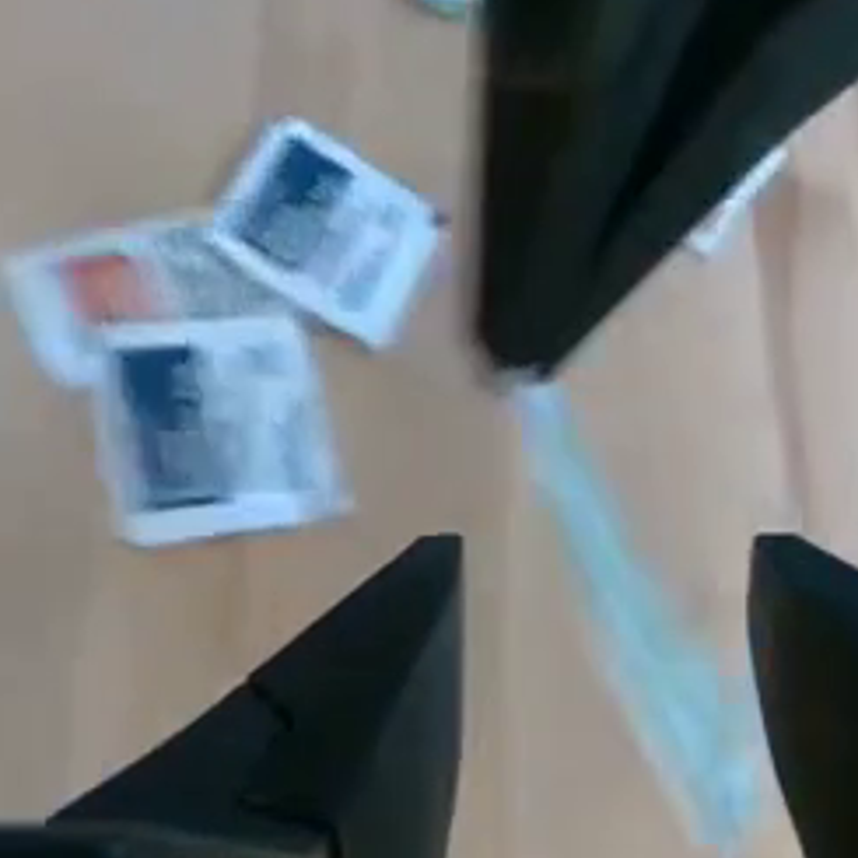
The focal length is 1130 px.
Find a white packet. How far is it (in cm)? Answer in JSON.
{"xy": [327, 229], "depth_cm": 28.3}
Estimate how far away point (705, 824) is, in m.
0.264
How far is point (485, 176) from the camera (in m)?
0.154
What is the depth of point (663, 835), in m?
0.258
